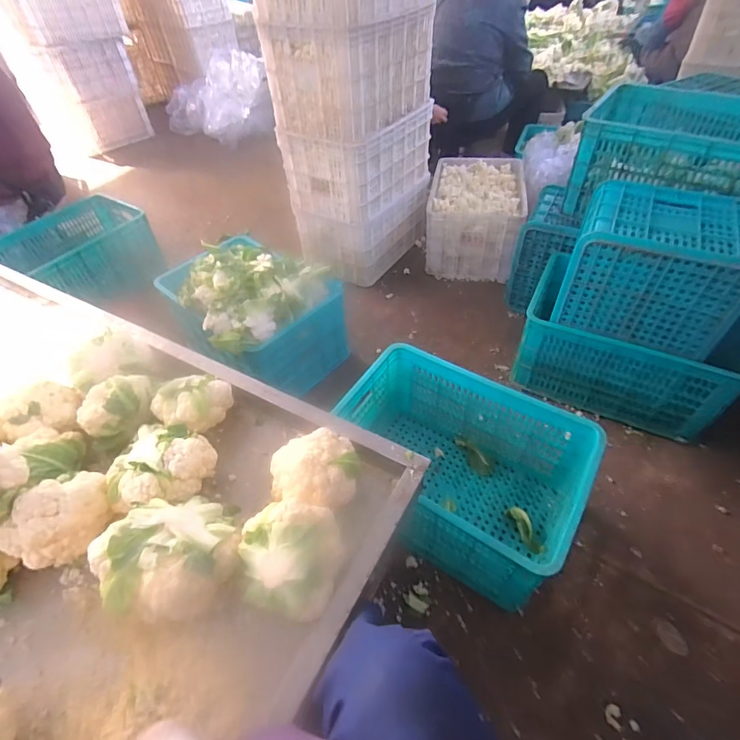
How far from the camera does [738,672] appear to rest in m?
0.858

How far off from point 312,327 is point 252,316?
0.574 feet

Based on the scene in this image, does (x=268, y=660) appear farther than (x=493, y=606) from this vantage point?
No

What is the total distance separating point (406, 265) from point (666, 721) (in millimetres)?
1478

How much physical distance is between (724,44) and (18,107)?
8.468 feet

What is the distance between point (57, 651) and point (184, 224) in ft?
6.231

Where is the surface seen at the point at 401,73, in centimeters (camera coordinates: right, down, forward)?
(9.5, -90.3, 129.2)

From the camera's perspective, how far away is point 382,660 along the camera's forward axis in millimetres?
432

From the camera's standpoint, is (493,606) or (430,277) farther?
(430,277)

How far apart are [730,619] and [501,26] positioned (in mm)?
2023

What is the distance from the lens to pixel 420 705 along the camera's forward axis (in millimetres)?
396

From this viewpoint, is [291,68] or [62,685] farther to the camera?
[291,68]

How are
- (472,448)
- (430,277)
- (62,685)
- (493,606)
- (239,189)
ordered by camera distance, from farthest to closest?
(239,189) > (430,277) > (472,448) > (493,606) > (62,685)

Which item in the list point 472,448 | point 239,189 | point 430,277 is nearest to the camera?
point 472,448

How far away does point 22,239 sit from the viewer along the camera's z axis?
5.303 ft

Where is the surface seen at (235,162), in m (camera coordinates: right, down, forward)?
(-0.820, -1.269, 2.586)

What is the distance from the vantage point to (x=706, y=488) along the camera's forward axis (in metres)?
1.068

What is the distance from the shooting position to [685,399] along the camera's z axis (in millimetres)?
1065

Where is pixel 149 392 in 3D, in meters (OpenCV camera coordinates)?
(-0.429, 0.044, 0.823)

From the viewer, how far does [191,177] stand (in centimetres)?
251.8

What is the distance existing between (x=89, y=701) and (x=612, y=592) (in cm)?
97.9

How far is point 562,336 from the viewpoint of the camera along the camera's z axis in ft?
3.639

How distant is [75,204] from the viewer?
1876 mm
